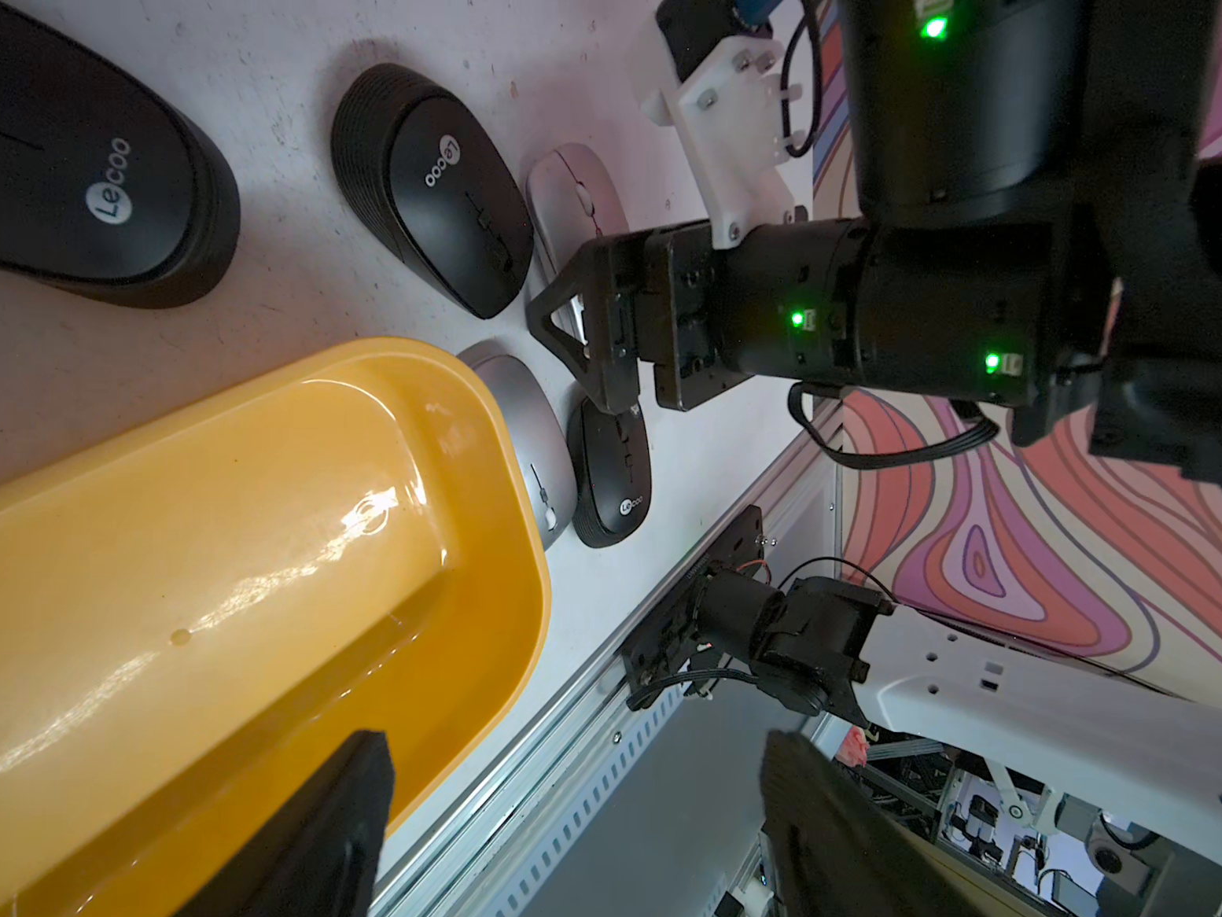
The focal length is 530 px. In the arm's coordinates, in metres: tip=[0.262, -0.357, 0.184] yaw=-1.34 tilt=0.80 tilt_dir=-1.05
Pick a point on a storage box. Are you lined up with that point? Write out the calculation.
Storage box: pixel (144, 572)
Going straight down, the gripper lands at: (279, 518)
Offset right in the picture ≈ -0.044 m
Offset up in the picture ≈ -0.007 m
Picture right, in the arm's axes = (cos(yaw), sin(yaw)) = (cos(-1.34), sin(-1.34)) = (0.229, -0.973)
Picture up, in the arm's axes = (-sin(yaw), cos(yaw)) = (0.973, 0.229)
Move = offset right × picture right + offset up × picture up = -0.044 × (0.229, -0.973) + (-0.007) × (0.973, 0.229) = (-0.017, 0.041) m
Goal = tip + move = (0.262, -0.357) + (-0.017, 0.041) = (0.245, -0.316) m
Length of the move = √((-0.017)² + 0.041²) = 0.044 m
Lined up (within 0.02 m)? 0.044 ≥ 0.02, so no
